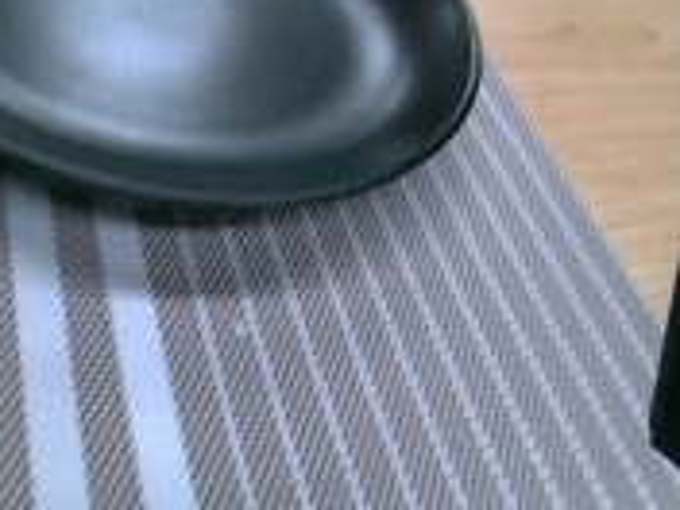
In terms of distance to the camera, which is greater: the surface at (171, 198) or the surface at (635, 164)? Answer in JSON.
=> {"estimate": "surface at (635, 164)"}
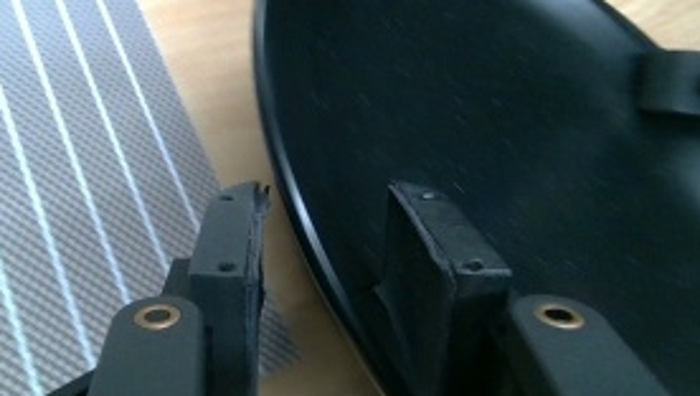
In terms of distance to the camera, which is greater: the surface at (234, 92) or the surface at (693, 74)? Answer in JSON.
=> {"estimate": "surface at (693, 74)"}
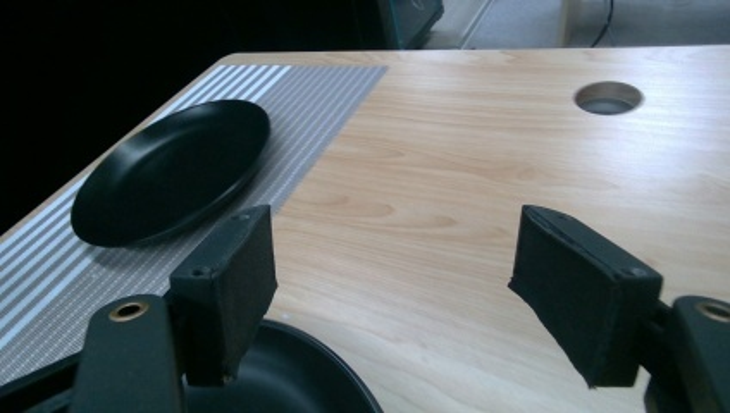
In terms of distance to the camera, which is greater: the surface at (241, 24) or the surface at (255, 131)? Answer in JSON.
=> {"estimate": "surface at (241, 24)"}
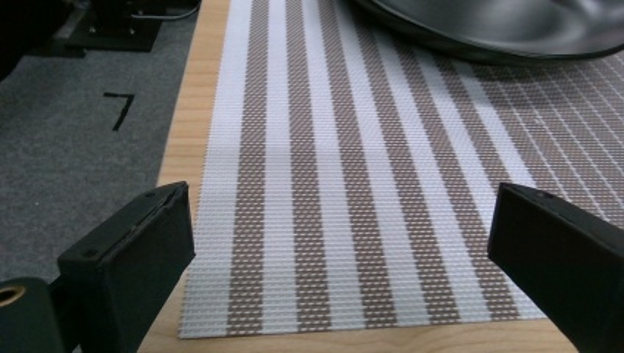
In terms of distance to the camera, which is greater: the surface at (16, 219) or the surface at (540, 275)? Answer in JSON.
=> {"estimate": "surface at (16, 219)"}
